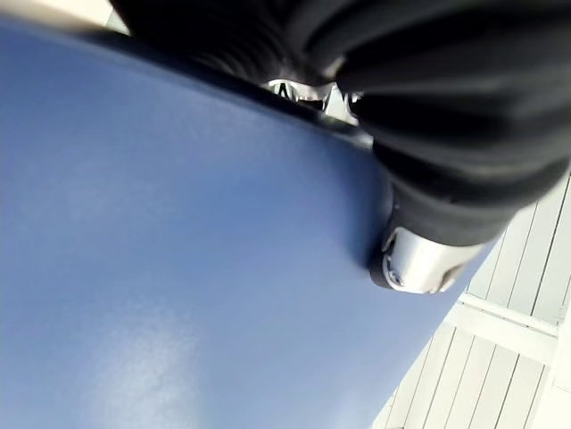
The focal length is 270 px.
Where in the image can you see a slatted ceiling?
(508, 358)

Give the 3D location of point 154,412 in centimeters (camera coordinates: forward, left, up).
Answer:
(8.8, 4.6, -6.3)

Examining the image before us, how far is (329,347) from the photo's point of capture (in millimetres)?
120

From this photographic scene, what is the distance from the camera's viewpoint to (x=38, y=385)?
2.47 inches

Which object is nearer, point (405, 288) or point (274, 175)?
point (274, 175)

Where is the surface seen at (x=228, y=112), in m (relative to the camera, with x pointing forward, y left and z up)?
(0.058, 0.014, 0.023)

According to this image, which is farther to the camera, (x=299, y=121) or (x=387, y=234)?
(x=387, y=234)

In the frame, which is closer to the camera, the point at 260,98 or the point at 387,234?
the point at 260,98

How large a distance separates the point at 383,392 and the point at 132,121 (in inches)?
7.83

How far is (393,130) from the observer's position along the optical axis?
0.208ft

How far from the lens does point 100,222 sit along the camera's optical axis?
0.186ft

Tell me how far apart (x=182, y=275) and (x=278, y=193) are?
0.107 feet

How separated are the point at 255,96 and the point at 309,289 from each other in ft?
0.209

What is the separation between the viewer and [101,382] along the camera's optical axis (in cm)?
7.3

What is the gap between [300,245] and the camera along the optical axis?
0.085 meters

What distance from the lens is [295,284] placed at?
9.1cm

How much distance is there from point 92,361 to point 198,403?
44mm

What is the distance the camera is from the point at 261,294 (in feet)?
0.280
